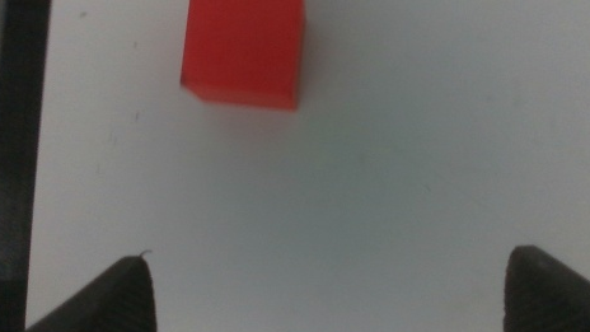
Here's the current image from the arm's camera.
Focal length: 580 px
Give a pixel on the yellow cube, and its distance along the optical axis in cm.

I can't see the yellow cube here.

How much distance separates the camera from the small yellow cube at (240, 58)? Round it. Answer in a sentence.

This photo doesn't show any small yellow cube.

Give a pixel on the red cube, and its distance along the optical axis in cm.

(243, 40), 25 centimeters

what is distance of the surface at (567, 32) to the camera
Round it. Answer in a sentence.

The surface at (567, 32) sits 30 centimeters from the camera.

